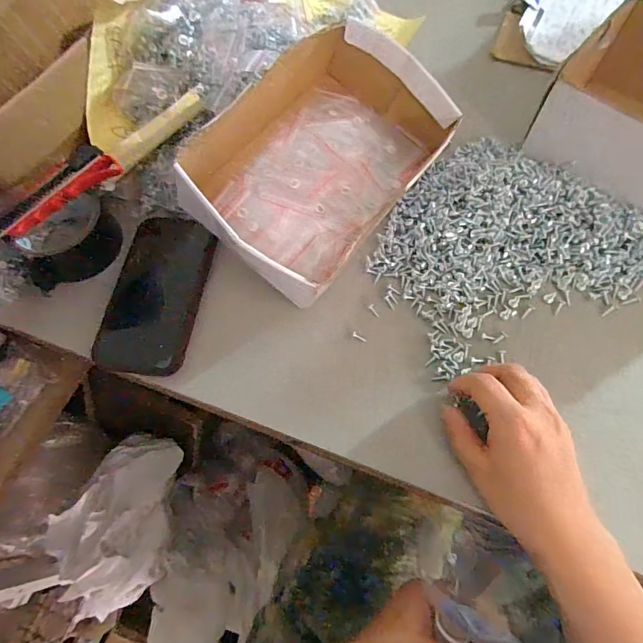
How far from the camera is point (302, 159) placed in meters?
0.414

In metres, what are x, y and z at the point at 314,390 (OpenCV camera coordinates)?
(-0.006, 0.059, 0.350)

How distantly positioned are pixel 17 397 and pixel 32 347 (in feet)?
0.173

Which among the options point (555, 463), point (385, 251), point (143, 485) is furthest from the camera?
point (143, 485)

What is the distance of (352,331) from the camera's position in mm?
369

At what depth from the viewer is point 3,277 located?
40.1 cm

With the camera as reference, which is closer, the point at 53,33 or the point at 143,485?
the point at 53,33

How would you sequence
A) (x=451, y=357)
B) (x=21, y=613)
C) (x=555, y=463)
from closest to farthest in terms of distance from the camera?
(x=555, y=463)
(x=451, y=357)
(x=21, y=613)

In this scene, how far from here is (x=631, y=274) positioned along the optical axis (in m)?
0.382

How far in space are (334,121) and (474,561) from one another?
17.25 inches

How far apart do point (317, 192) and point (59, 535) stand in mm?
605

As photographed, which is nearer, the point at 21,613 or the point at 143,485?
the point at 143,485

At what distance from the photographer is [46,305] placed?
0.449 metres

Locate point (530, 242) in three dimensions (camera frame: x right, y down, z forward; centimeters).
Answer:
(20.1, -7.6, 39.2)

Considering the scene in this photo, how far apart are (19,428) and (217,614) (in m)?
0.372

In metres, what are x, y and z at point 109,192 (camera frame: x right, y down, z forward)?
(-0.226, -0.137, 0.434)

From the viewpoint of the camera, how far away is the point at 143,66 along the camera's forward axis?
431 mm

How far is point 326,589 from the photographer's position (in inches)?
17.22

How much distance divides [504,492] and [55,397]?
17.96 inches

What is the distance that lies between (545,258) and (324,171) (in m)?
0.231

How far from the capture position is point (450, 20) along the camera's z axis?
55.9 centimetres

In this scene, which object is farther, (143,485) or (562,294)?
(143,485)

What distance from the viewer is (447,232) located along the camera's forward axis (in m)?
0.390
